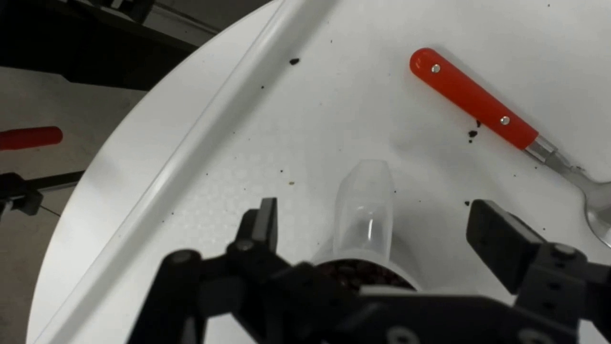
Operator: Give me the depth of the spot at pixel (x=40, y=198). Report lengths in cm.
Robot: The spot at pixel (x=40, y=198) sits 31.0 centimeters from the camera.
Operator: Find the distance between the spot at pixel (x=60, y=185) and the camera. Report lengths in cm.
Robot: The camera sees the spot at pixel (x=60, y=185) at a depth of 34.4 centimeters.
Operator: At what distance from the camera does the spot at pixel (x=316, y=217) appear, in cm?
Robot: The spot at pixel (x=316, y=217) sits 25.7 centimeters from the camera.
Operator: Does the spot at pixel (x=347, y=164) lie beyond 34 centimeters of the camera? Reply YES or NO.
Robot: NO
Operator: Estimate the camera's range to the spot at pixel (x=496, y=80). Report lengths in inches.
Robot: Along the camera's viewing axis, the spot at pixel (x=496, y=80) is 8.4 inches out.
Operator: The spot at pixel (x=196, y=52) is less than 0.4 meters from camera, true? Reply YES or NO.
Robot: YES
